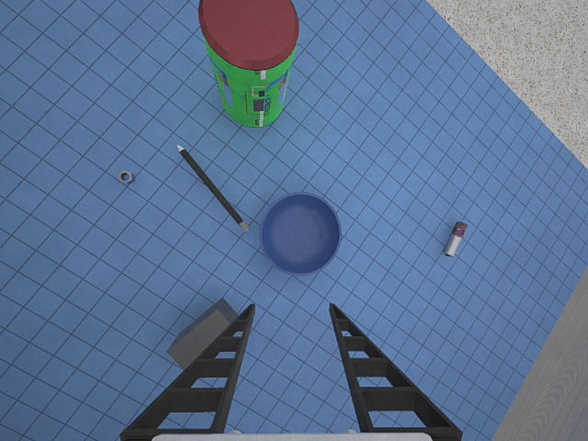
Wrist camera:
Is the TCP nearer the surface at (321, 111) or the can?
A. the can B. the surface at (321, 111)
A

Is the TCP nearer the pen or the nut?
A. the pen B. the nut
A

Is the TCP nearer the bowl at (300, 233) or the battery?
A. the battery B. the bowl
B

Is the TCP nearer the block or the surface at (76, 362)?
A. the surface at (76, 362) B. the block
B

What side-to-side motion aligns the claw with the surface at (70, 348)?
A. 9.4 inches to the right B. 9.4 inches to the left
B

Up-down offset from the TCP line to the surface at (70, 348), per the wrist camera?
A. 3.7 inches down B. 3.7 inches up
A

